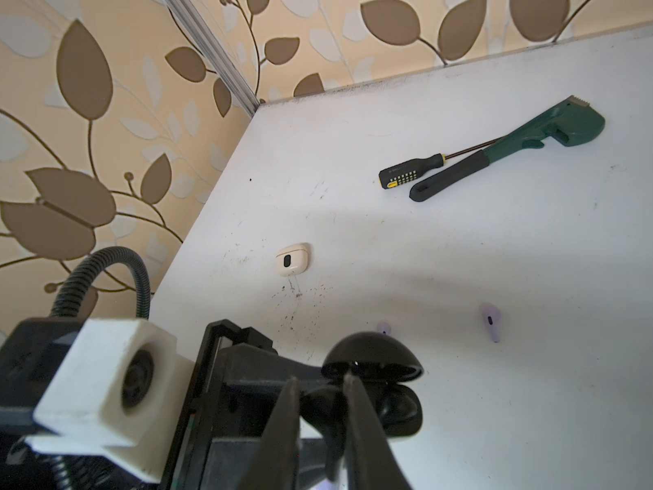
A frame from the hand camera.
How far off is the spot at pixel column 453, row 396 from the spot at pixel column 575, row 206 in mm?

235 millimeters.

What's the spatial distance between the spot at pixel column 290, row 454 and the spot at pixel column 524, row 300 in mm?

305 millimeters.

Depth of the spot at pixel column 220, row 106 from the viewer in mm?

721 millimeters.

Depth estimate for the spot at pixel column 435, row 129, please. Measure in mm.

441 millimeters.

